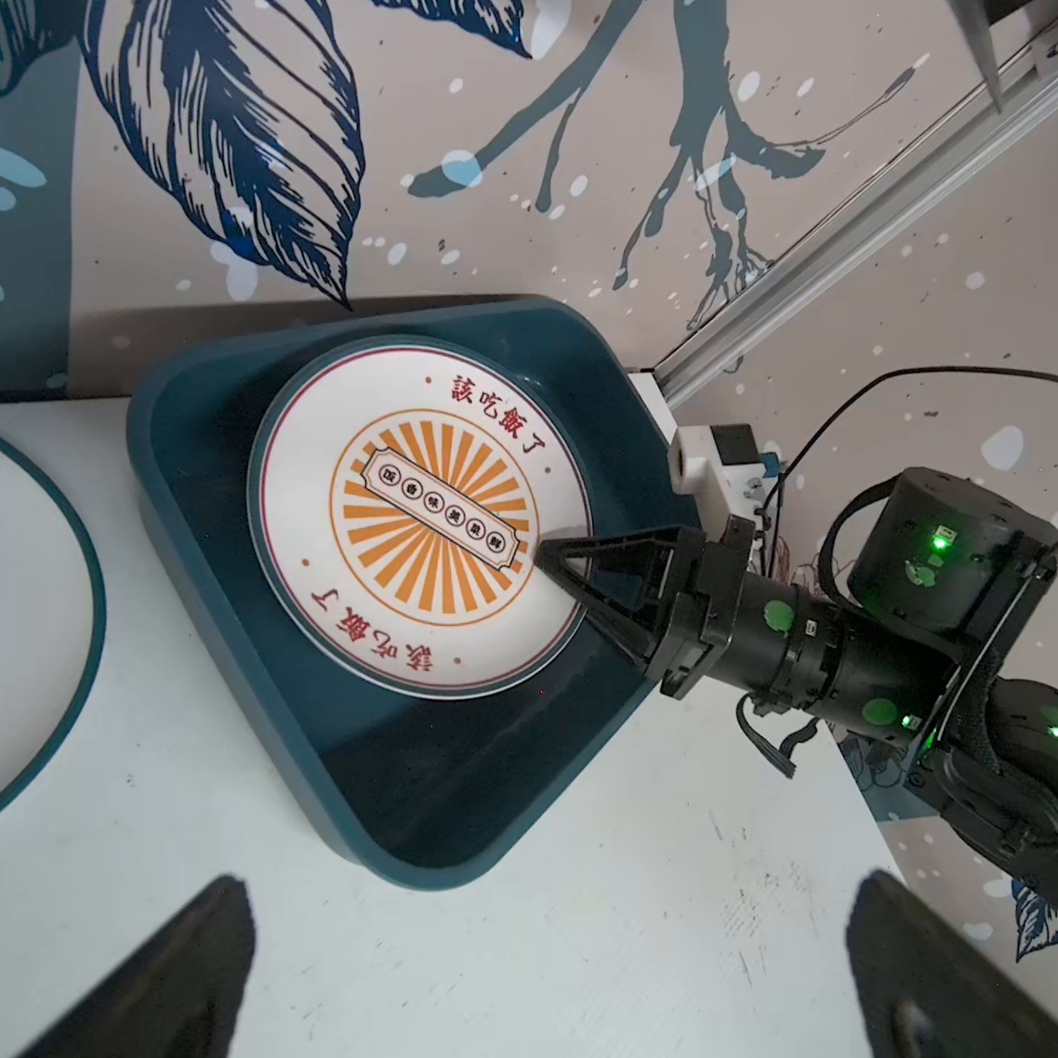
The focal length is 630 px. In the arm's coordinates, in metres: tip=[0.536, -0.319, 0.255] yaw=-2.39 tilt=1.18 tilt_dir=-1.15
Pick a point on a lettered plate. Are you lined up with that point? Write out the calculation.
Lettered plate: at (413, 467)
Spot straight below the gripper: (179, 971)
Error right in the image: about 0.041 m
Error up in the image: about 0.220 m
Image right, in the arm's axes = (cos(yaw), sin(yaw)) = (cos(-2.39), sin(-2.39)) = (-0.731, -0.683)
Image up, in the arm's axes = (-sin(yaw), cos(yaw)) = (0.683, -0.731)
Move = error right * image right + error up * image up = 0.041 * (-0.731, -0.683) + 0.220 * (0.683, -0.731) = (0.120, -0.189) m
Target = tip + move = (0.536, -0.319) + (0.120, -0.189) = (0.656, -0.508) m
Distance to move = sqrt(0.120^2 + (-0.189)^2) = 0.224 m
Lined up (within 0.02 m)? 0.224 >= 0.02, so no
